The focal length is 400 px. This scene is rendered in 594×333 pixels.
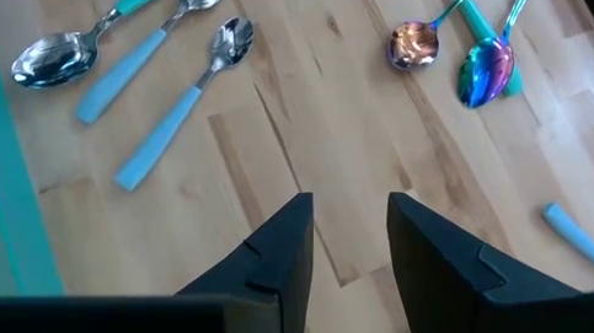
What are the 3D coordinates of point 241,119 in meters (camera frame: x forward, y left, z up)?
(0.310, 0.042, 0.036)

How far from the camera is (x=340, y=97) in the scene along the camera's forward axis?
327mm

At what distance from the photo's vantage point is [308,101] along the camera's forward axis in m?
0.322

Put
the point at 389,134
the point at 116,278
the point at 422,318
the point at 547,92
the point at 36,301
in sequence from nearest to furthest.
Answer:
the point at 36,301
the point at 422,318
the point at 116,278
the point at 389,134
the point at 547,92

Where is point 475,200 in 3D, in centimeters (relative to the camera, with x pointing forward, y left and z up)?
(32.7, -14.9, -2.9)

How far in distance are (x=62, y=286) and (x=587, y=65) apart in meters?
0.484

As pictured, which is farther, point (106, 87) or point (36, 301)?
point (106, 87)

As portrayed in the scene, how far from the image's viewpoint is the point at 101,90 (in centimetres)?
29.2

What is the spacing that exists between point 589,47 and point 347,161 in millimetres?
288

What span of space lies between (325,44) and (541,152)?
0.217m

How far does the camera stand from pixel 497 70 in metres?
0.337

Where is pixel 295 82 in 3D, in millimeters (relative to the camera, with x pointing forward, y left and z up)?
(324, 0, 68)

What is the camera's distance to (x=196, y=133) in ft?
0.993

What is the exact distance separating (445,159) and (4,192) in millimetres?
302

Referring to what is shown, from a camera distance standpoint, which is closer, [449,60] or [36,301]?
[36,301]

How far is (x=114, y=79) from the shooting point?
0.295 m

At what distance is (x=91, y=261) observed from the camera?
27.5cm

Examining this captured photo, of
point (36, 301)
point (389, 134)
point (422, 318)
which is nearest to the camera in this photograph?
point (36, 301)

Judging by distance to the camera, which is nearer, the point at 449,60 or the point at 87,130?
the point at 87,130

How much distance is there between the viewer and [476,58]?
1.120 feet

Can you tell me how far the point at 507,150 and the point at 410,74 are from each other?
10.9 centimetres

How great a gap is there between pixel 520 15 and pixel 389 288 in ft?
0.964

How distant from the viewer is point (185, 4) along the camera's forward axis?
0.317m
